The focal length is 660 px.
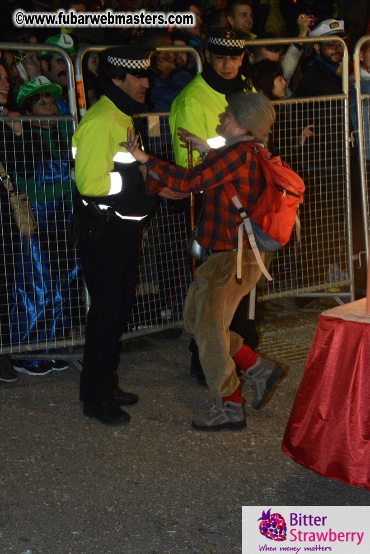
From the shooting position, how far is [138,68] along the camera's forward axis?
3967mm

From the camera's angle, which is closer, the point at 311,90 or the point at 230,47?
the point at 230,47

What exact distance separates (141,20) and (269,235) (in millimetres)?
4026

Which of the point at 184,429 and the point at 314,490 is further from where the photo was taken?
the point at 184,429

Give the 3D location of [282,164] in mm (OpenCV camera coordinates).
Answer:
(581, -675, 3958)

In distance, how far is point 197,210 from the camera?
4.42 meters

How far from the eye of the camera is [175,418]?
14.2 ft

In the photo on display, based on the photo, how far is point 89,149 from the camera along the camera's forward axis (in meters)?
3.85

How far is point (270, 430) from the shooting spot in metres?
4.15

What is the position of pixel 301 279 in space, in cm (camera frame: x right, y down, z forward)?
(109, 3, 619)

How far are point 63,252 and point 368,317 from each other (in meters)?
2.60

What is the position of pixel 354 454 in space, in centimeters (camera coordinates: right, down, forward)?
(84, 88, 329)

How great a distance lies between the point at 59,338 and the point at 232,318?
1.49 metres

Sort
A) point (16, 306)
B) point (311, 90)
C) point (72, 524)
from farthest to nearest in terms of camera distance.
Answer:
point (311, 90) → point (16, 306) → point (72, 524)

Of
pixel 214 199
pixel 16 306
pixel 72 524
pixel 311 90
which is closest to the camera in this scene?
pixel 72 524

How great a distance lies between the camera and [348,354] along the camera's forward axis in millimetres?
3302

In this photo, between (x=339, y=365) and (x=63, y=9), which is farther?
(x=63, y=9)

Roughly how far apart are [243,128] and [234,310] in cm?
110

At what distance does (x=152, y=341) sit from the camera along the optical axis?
230 inches

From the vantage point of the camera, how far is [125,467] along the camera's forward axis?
12.2 feet

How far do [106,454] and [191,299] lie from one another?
1079 mm

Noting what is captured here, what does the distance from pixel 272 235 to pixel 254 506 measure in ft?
4.95

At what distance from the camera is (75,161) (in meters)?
3.93
